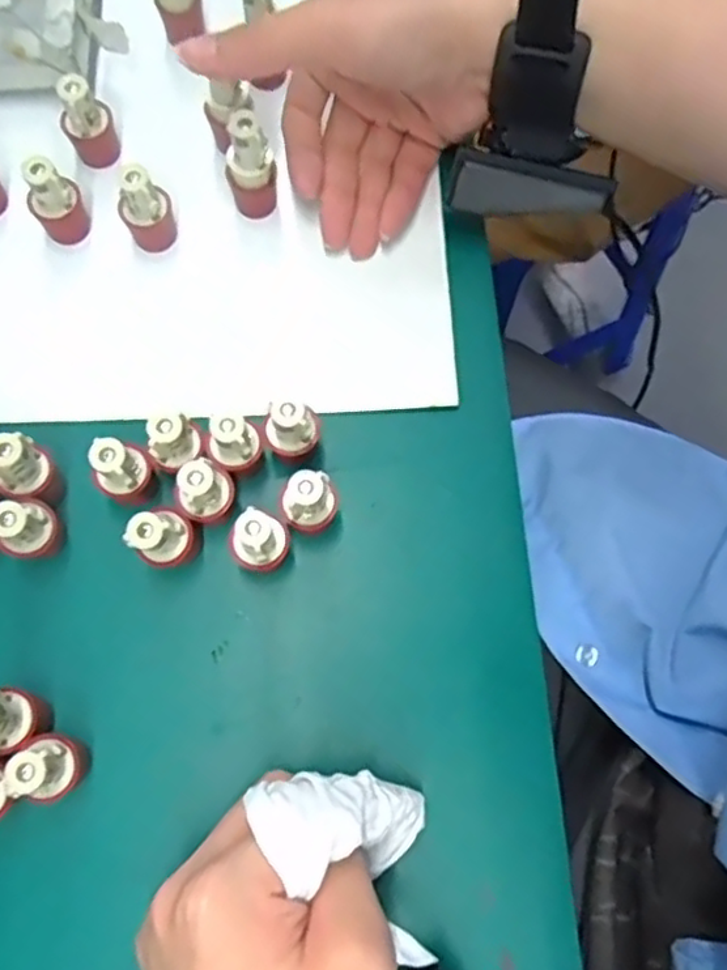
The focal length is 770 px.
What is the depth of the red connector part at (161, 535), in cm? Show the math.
Endpoints: (122, 538), (200, 538)
Real span ≈ 3.1 cm
Span in pixels = 200 − 122 = 78 px
Depth = focal length × real span / span in pixels = 770 × 3.1 / 78 = 30.6 cm
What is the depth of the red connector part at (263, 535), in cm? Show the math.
Endpoints: (259, 509), (259, 572)
Real span ≈ 2.5 cm
Span in pixels = 572 − 509 = 63 px
Depth = focal length × real span / span in pixels = 770 × 2.5 / 63 = 30.6 cm
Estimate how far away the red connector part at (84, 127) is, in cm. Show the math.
Endpoints: (60, 78), (113, 164)
Real span ≈ 4.8 cm
Span in pixels = √((113 − 60)² + (164 − 78)²) = 101 px
Depth = focal length × real span / span in pixels = 770 × 4.8 / 101 = 36.6 cm
